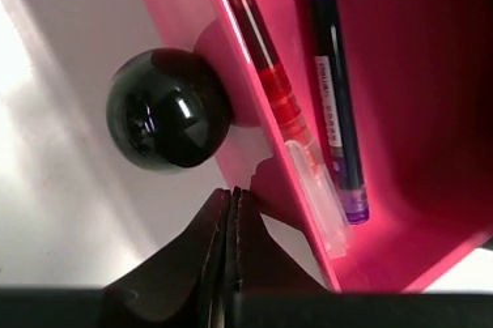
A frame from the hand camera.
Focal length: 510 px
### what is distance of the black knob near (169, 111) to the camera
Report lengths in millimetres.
The camera is 114 millimetres from the black knob near (169, 111).

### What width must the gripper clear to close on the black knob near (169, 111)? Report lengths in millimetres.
Maybe 29 millimetres.

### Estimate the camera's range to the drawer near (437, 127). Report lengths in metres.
Roughly 0.182 metres from the viewpoint.

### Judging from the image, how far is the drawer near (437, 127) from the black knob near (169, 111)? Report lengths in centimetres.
I'd say 10.8 centimetres.

